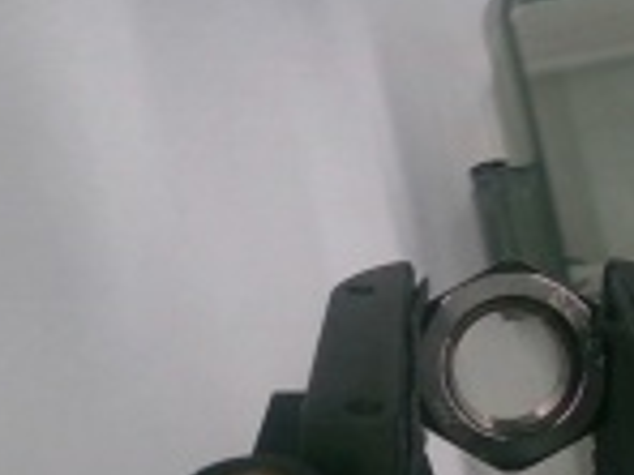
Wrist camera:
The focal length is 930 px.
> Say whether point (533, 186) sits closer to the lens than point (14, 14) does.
yep
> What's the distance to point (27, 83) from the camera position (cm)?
20.4 cm
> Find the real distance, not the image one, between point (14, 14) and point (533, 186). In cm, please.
12.0 cm
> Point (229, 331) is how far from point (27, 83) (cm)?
6.7 cm
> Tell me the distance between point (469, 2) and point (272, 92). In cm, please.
4.5 cm
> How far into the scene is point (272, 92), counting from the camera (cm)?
19.7 cm
